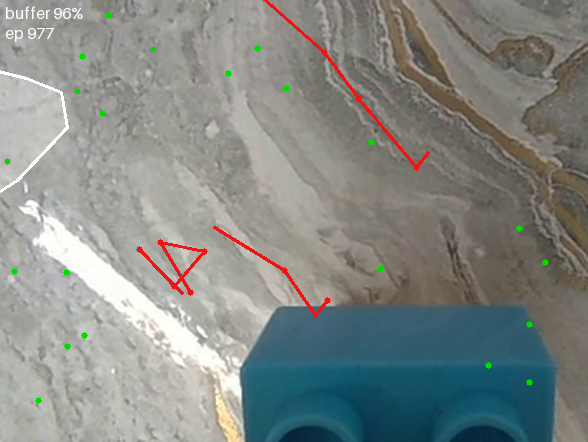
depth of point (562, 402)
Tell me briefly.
It's about 12cm away.
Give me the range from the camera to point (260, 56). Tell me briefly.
I'd estimate 12cm.
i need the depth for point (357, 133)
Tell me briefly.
Around 12cm.
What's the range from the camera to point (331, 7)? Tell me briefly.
It's 12cm away.
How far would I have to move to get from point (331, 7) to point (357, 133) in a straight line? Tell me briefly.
That's roughly 2cm.
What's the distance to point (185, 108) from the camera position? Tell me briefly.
13cm, roughly.
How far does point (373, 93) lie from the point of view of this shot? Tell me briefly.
12cm or so.
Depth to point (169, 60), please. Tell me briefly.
13cm from the camera.
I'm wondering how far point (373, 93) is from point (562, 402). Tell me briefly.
Approximately 7cm.
